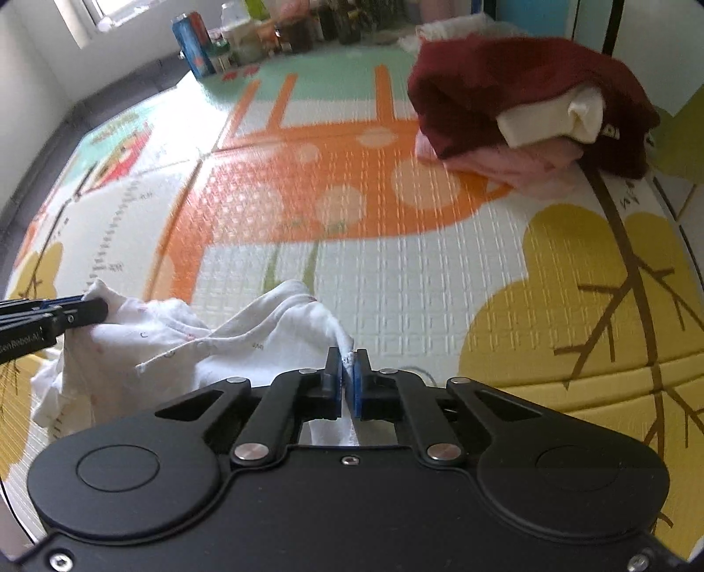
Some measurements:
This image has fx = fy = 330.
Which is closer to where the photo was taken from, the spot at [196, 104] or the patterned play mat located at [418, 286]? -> The patterned play mat located at [418, 286].
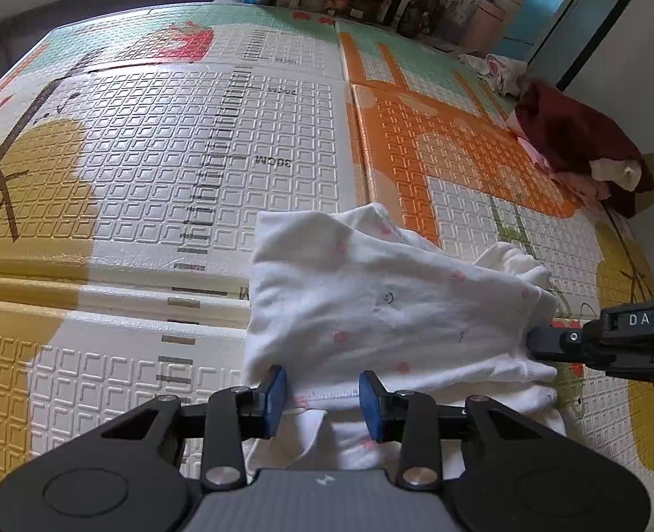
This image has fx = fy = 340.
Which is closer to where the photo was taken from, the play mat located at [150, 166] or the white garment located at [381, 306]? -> The white garment.
